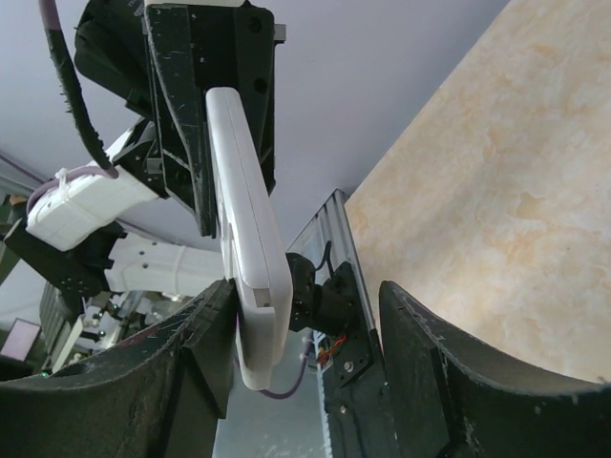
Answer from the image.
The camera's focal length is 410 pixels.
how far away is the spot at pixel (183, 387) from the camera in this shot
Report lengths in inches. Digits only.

3.4

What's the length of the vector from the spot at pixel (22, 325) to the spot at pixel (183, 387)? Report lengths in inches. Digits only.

154.3

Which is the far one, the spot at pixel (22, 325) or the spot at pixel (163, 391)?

spot at pixel (22, 325)

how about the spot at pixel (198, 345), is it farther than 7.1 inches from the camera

No.

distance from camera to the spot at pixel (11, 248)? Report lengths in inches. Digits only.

17.8

